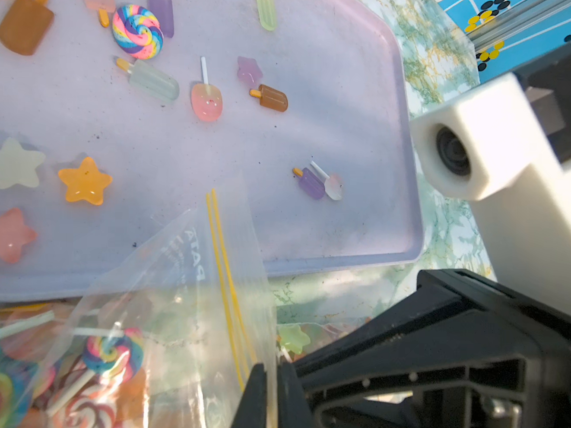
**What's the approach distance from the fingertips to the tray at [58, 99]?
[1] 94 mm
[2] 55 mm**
[1] 94 mm

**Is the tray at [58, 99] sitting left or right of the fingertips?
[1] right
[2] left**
[2] left

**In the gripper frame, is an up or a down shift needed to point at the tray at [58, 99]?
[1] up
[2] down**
[1] up

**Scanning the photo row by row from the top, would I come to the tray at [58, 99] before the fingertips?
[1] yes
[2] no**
[1] yes

